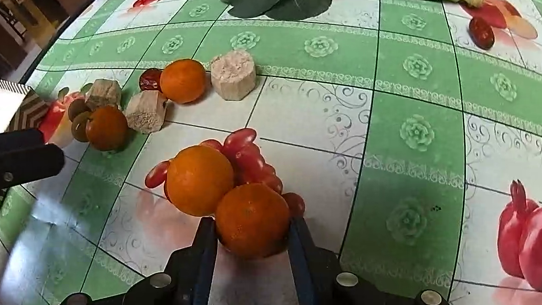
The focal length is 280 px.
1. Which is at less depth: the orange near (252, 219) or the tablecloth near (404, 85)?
the orange
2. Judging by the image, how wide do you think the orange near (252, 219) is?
3.1 cm
